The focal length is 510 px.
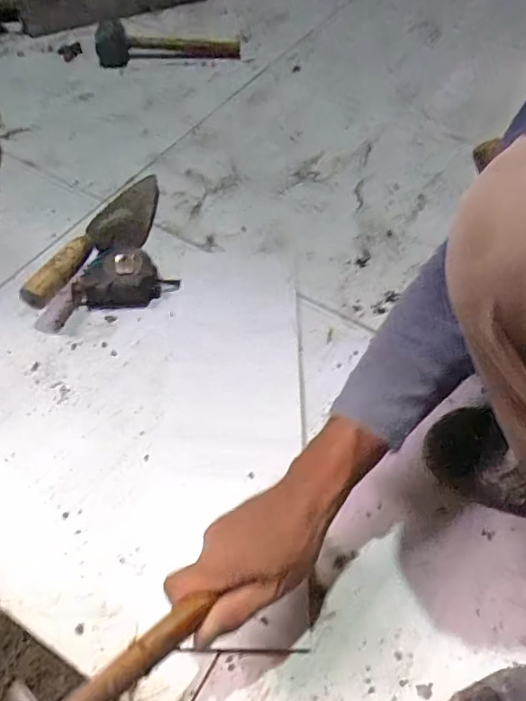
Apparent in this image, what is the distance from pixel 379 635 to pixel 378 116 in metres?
0.953

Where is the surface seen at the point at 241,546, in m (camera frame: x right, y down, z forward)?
(-0.016, 0.149, 0.386)

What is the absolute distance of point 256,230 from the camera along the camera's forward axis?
2.599ft

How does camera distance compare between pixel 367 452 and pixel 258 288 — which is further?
pixel 258 288

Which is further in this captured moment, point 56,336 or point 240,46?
point 240,46

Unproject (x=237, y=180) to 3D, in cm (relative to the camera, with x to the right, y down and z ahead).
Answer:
(-4.4, -29.0, 86.9)

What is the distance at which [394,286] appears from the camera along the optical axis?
0.745 meters

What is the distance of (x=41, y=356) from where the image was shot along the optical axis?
2.138ft

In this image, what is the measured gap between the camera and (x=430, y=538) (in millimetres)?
547

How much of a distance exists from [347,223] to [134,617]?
0.620 meters

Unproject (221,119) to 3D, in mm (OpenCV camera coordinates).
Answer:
(-81, -444, 978)

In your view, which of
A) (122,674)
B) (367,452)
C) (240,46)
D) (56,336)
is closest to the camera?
(122,674)

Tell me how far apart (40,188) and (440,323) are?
714 millimetres

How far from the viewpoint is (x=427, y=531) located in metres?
0.552

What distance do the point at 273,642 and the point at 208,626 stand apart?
14.7cm

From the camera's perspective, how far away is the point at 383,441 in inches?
16.51

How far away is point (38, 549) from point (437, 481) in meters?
0.437

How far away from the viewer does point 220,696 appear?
18.00 inches

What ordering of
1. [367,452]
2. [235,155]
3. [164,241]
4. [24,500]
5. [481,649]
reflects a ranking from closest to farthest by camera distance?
[367,452] < [481,649] < [24,500] < [164,241] < [235,155]

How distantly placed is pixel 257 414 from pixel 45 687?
1.099 ft

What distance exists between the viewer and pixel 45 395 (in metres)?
0.618

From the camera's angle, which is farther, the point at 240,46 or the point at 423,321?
the point at 240,46

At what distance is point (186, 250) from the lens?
0.757 meters
